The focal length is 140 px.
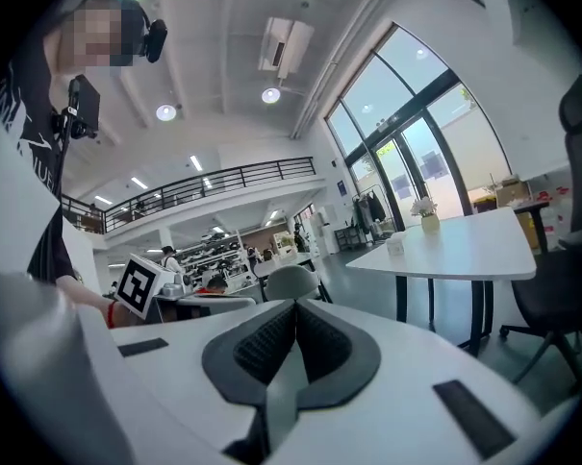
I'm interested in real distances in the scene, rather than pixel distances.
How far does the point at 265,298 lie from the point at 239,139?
5506 mm

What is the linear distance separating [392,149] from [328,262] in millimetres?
3332

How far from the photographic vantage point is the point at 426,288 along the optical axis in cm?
121.3

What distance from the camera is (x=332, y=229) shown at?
4.818m

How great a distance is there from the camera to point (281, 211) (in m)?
6.254

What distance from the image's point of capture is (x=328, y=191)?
16.292 ft

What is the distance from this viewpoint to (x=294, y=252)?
1523 mm

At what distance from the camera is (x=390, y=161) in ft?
9.270

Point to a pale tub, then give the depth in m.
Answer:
[395,242], 0.535 m

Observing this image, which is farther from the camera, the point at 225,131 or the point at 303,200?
the point at 303,200

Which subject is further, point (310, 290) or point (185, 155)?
point (185, 155)

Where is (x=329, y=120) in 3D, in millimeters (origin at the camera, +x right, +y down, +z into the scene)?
(1287, -3822, 4102)

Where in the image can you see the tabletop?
[467,256]

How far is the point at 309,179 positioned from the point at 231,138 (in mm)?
3257

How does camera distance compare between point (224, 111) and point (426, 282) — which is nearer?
point (426, 282)

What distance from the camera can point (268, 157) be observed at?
483.8 cm

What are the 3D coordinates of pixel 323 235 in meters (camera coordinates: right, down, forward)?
(1.194, 0.126, 5.223)

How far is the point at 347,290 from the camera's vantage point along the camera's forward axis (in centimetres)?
203.8

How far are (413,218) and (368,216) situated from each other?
3.496 ft
